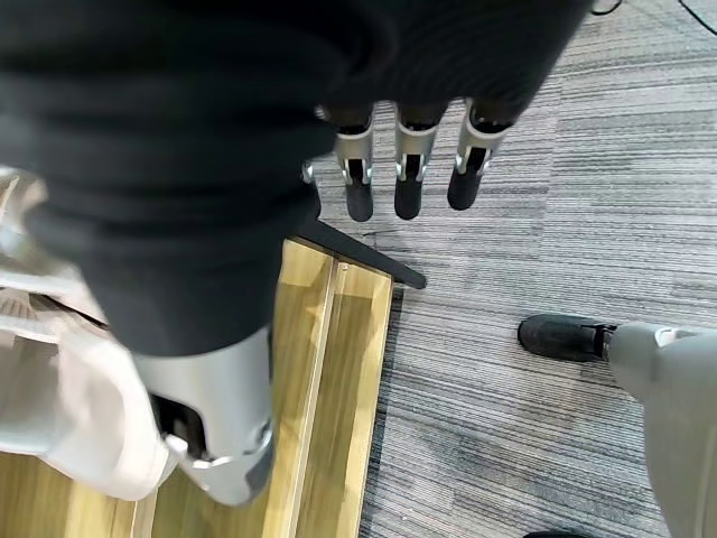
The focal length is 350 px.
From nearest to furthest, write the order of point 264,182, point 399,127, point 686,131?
point 264,182, point 399,127, point 686,131

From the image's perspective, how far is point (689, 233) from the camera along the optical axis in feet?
1.603

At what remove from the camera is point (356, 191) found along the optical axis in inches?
6.52

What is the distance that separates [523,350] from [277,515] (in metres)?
0.427

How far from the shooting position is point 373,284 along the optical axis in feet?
1.883

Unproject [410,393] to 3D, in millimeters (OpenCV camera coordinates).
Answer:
(123, 193, 630)

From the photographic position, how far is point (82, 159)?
45 millimetres

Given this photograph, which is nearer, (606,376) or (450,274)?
(606,376)

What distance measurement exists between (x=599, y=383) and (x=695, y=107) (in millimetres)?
428

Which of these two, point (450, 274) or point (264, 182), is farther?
point (450, 274)

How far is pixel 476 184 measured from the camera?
167mm

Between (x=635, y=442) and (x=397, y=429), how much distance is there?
342mm

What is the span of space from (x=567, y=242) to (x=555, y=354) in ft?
0.580

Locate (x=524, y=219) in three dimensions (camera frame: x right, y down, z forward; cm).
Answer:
(30.4, -11.1, 58.6)

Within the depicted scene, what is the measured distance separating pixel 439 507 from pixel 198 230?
2.203ft

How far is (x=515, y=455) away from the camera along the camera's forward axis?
21.39 inches

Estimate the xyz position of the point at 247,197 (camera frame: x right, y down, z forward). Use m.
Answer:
(-0.014, -0.013, 0.052)

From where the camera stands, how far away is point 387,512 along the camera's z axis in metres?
0.616

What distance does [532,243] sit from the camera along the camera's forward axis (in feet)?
1.889

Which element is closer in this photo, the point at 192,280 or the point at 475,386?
the point at 192,280

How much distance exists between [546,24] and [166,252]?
73 mm

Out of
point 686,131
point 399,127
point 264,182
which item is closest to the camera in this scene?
point 264,182

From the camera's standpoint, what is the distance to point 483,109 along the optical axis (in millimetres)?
110
